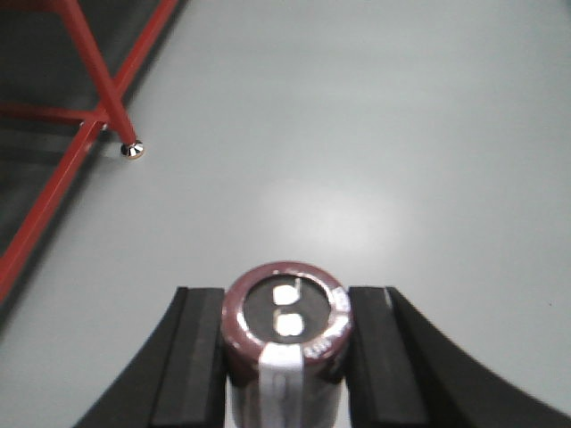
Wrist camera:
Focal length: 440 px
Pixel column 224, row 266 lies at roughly 1.28 m from the camera.
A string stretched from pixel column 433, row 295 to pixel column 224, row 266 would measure 0.58 m.
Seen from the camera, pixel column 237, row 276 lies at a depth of 1.26 m.
